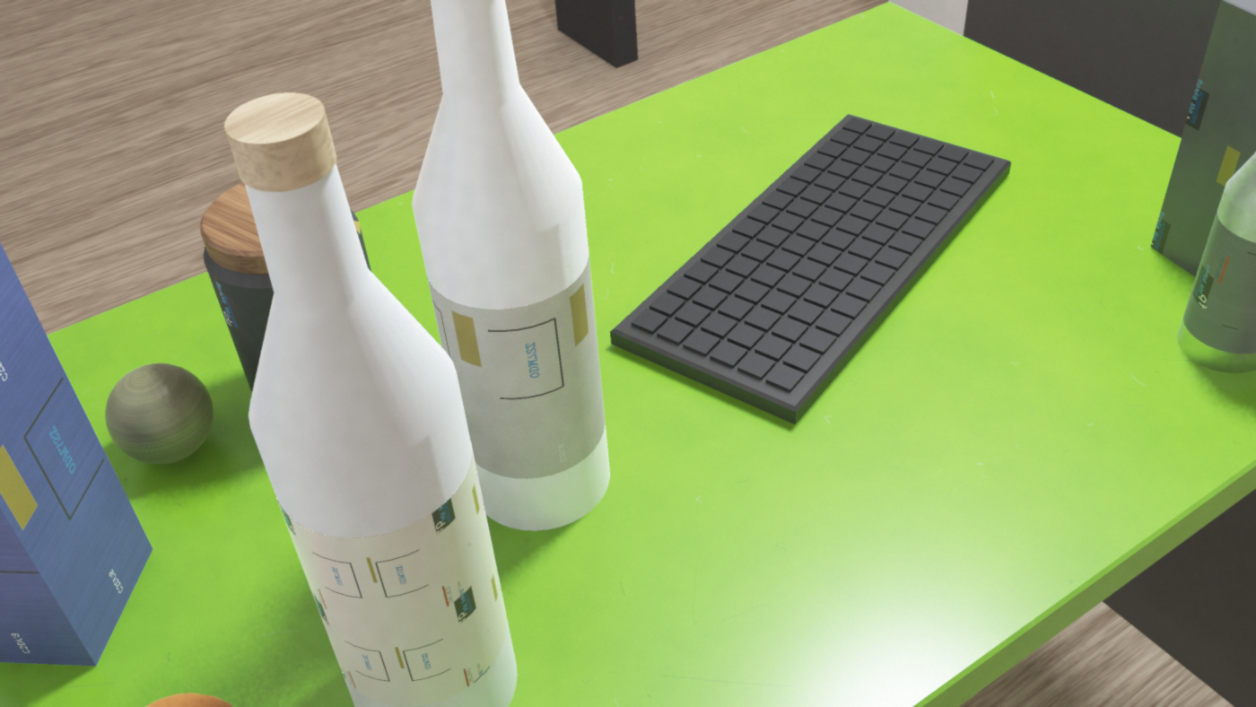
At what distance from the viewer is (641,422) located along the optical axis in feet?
2.236

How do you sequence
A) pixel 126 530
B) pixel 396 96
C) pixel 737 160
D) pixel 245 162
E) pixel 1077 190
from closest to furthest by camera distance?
pixel 245 162
pixel 126 530
pixel 1077 190
pixel 737 160
pixel 396 96

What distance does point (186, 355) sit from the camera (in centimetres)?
74.9

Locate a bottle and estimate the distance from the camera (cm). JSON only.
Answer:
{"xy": [366, 439], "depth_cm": 40.6}

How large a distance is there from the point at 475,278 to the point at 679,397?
0.694ft

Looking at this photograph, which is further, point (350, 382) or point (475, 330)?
point (475, 330)

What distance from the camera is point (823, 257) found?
2.496 feet

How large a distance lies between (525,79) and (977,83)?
4.989 feet

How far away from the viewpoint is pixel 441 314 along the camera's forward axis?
0.547m

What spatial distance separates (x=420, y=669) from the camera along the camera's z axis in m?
0.488

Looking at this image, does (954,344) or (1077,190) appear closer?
(954,344)

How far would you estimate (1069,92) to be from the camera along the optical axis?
929mm

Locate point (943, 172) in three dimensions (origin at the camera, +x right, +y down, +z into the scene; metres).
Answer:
(0.219, -0.125, 0.825)

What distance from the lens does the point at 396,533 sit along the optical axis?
43.4 cm

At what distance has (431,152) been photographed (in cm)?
50.5

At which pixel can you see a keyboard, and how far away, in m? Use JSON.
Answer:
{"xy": [812, 265], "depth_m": 0.755}

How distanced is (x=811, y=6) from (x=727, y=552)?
2.116m

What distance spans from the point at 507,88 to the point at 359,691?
26.3cm

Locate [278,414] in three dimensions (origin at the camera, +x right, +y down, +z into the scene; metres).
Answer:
(-0.120, 0.021, 0.408)
